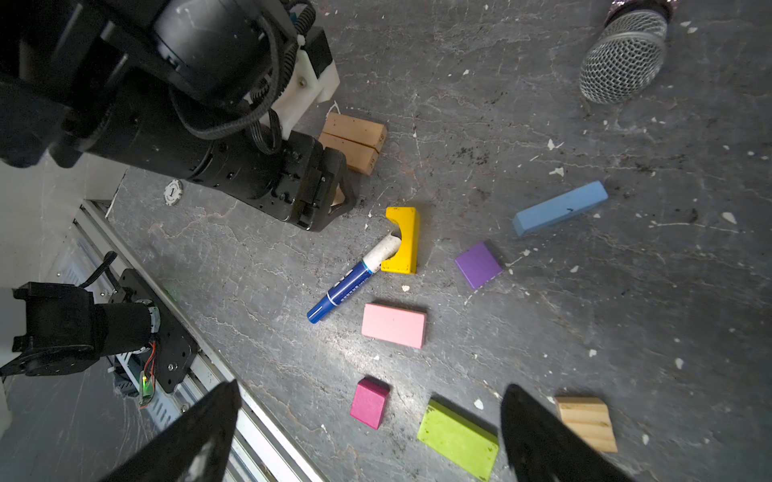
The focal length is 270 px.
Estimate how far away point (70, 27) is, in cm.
9.9
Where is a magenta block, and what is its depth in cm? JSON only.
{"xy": [370, 403], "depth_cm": 25.2}
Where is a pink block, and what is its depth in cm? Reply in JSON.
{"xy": [394, 325], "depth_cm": 25.5}
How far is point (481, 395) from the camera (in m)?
0.23
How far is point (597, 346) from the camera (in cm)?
21.0
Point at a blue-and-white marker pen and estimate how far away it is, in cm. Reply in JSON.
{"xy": [351, 283], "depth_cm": 27.4}
